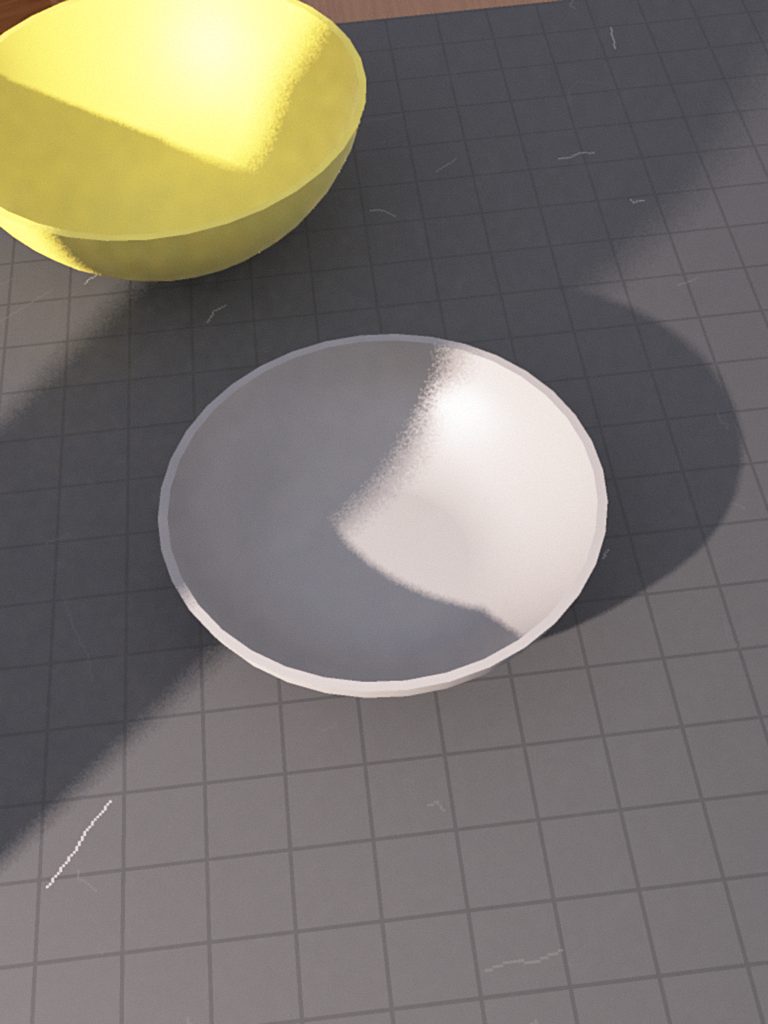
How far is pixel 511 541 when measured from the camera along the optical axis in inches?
17.35

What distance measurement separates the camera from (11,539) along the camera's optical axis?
45.9cm

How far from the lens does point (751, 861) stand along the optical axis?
0.378 m

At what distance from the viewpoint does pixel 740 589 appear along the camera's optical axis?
43.3cm

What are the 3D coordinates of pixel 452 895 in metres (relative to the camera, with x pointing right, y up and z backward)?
(0.019, -0.109, -0.376)

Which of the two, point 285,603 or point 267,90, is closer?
point 285,603

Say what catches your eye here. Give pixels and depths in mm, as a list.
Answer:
- bowl (382, 514): 453 mm

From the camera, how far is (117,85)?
57.7cm

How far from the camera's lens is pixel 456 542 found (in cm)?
44.5

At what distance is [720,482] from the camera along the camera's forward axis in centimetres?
46.0

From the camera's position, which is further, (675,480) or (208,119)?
(208,119)

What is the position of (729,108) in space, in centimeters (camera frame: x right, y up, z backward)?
(15.3, 17.8, -58.5)

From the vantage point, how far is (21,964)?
0.369 m

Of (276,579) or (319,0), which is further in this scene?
(319,0)

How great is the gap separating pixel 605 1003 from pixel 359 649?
129 mm

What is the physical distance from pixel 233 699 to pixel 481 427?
0.126 metres

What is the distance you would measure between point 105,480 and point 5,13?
1.697m

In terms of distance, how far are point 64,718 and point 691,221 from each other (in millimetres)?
318
